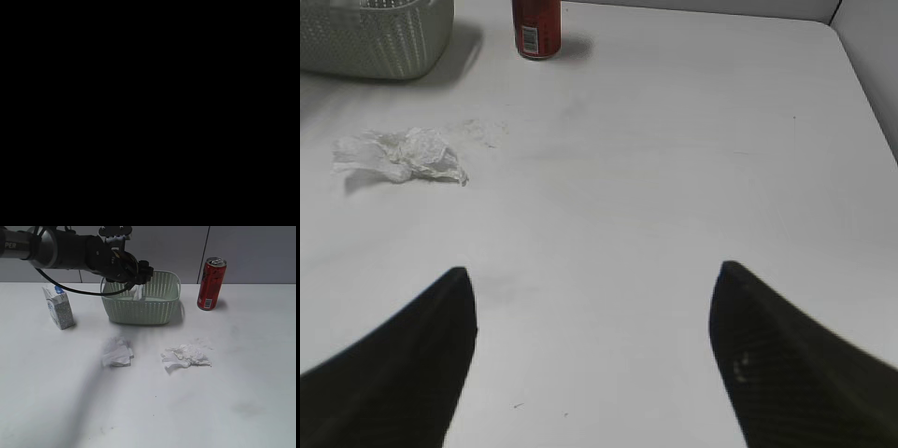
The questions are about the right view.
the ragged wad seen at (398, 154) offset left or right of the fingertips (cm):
18 left
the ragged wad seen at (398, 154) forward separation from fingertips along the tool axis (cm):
31
